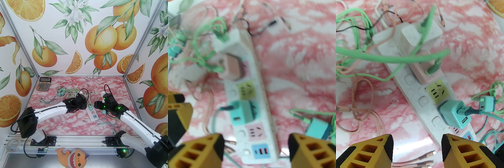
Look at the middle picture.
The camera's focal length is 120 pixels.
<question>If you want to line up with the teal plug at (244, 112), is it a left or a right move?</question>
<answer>left</answer>
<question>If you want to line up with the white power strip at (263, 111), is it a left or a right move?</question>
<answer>right</answer>
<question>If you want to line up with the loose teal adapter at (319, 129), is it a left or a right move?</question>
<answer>right</answer>
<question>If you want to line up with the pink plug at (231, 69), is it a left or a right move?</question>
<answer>left</answer>
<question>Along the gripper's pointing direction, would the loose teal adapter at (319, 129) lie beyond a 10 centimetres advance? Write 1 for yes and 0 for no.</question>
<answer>0</answer>
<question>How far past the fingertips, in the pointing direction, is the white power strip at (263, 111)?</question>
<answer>0.104 metres</answer>
